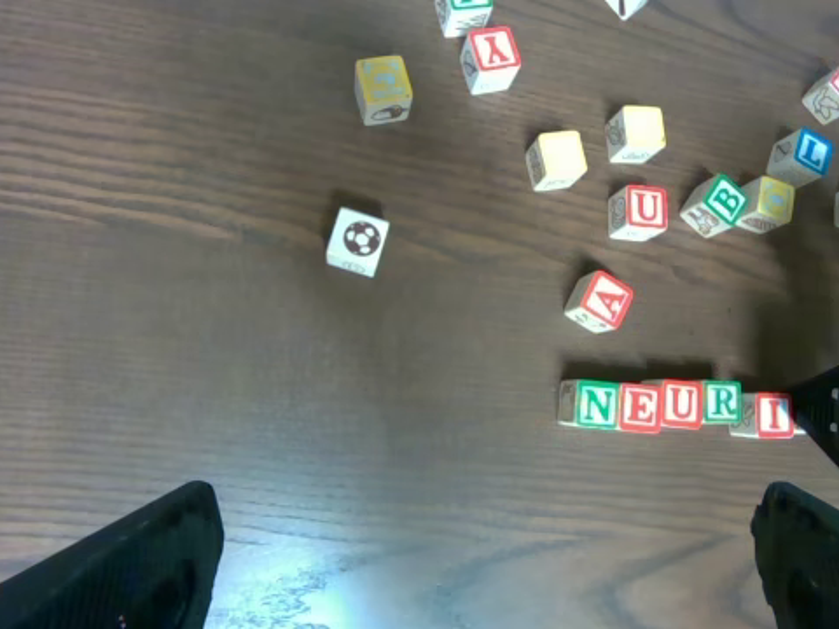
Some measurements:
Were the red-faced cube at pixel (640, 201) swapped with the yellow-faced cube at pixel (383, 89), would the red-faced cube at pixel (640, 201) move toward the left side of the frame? Yes
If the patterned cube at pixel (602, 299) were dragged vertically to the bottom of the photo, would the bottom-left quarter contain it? No
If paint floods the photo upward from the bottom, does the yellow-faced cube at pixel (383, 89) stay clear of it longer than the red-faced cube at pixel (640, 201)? Yes
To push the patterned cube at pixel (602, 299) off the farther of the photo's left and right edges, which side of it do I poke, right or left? Right
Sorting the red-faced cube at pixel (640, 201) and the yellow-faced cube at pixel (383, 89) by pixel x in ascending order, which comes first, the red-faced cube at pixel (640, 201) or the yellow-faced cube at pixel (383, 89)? The yellow-faced cube
